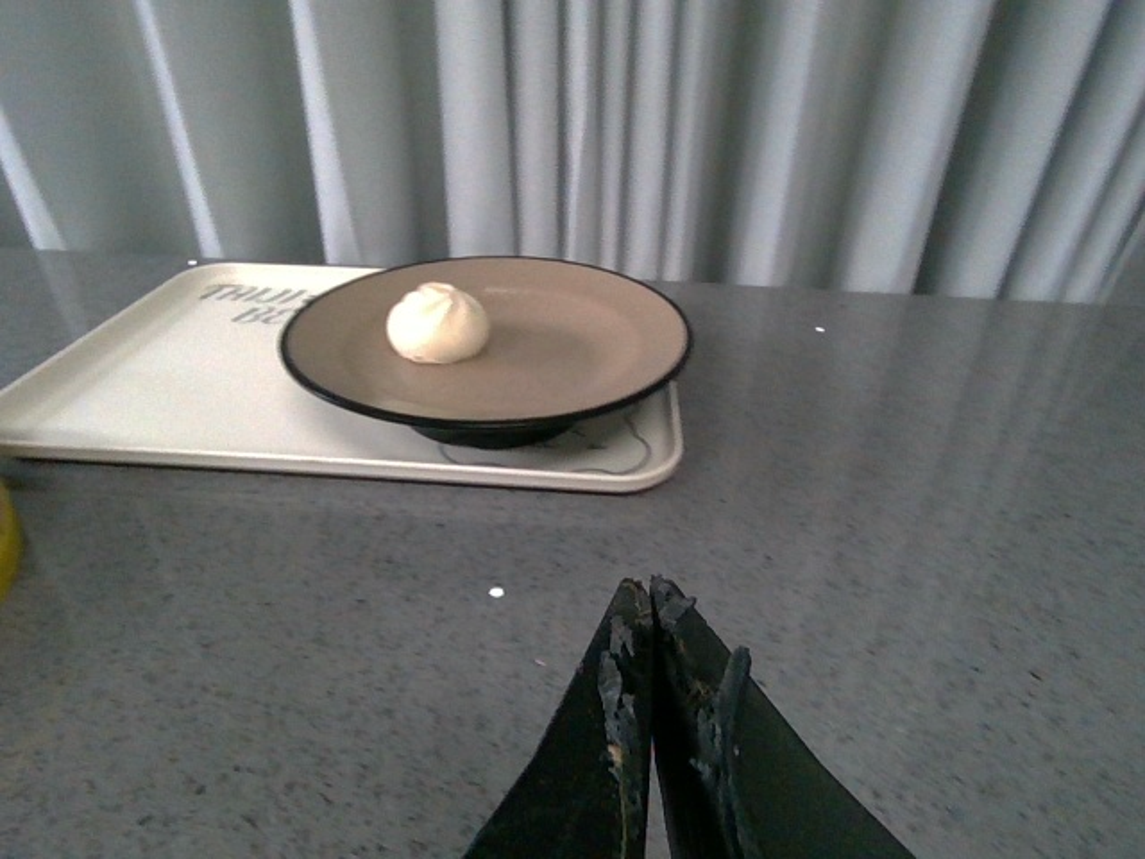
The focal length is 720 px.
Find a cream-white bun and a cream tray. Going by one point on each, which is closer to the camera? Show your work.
Cream-white bun: pixel (441, 324), depth ≈ 40.2 cm
Cream tray: pixel (144, 374), depth ≈ 45.4 cm
Compare the depths: 40.2 < 45.4
Closer to the camera: cream-white bun
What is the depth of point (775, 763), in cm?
6.5
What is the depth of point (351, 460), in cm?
35.4
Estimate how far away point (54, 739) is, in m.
0.23
